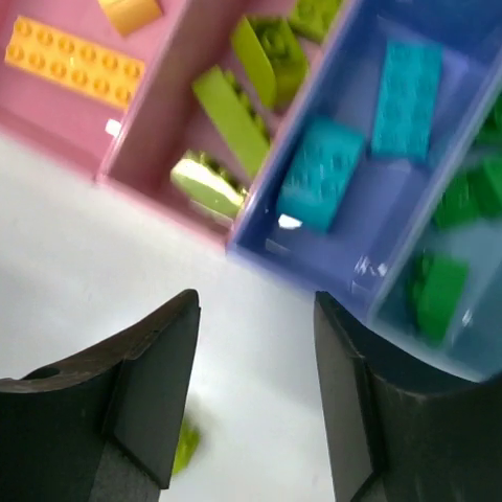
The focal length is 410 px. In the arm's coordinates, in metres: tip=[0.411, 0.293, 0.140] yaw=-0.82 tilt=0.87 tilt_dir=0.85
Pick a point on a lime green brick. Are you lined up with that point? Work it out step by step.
Lime green brick: at (225, 104)
Spot straight below the gripper: (284, 277)
Offset right in the image ~ -0.030 m
Offset up in the image ~ 0.101 m
Image right, in the arm's axes = (cos(yaw), sin(yaw)) = (cos(-0.82), sin(-0.82)) = (0.682, -0.731)
Image up, in the arm's axes = (-sin(yaw), cos(yaw)) = (0.731, 0.682)
Move = offset right * image right + offset up * image up = -0.030 * (0.682, -0.731) + 0.101 * (0.731, 0.682) = (0.053, 0.091) m
Target = tip + move = (0.411, 0.293) + (0.053, 0.091) = (0.464, 0.384) m
Length of the move = sqrt(0.053**2 + 0.091**2) = 0.105 m
Lined up (within 0.02 m)? 0.105 >= 0.02, so no
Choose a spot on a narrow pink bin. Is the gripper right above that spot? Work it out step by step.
Narrow pink bin: at (130, 151)
Spot straight below the gripper: (284, 277)
Offset right in the image ~ -0.076 m
Offset up in the image ~ 0.070 m
Image right, in the arm's axes = (cos(yaw), sin(yaw)) = (cos(-0.82), sin(-0.82)) = (0.682, -0.731)
Image up, in the arm's axes = (-sin(yaw), cos(yaw)) = (0.731, 0.682)
Move = offset right * image right + offset up * image up = -0.076 * (0.682, -0.731) + 0.070 * (0.731, 0.682) = (-0.001, 0.103) m
Target = tip + move = (0.411, 0.293) + (-0.001, 0.103) = (0.410, 0.396) m
Length of the move = sqrt((-0.001)**2 + 0.103**2) = 0.103 m
Lined up (within 0.02 m)? 0.103 >= 0.02, so no
